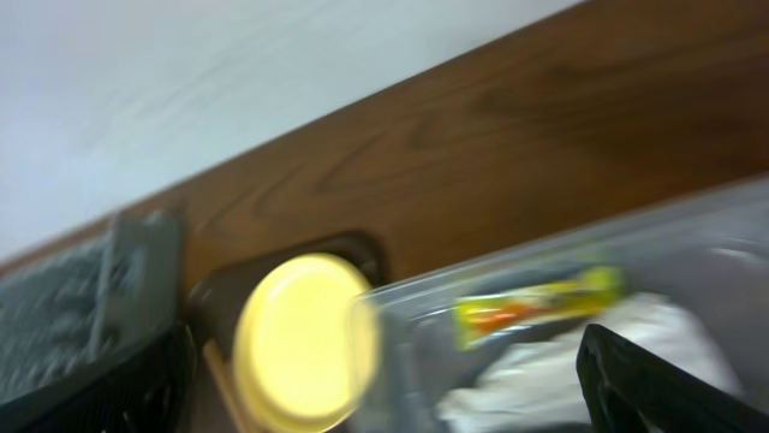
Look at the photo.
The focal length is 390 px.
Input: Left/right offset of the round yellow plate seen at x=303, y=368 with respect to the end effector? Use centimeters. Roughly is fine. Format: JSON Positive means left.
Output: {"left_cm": 9}
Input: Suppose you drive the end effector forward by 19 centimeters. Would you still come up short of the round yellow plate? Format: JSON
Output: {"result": true}
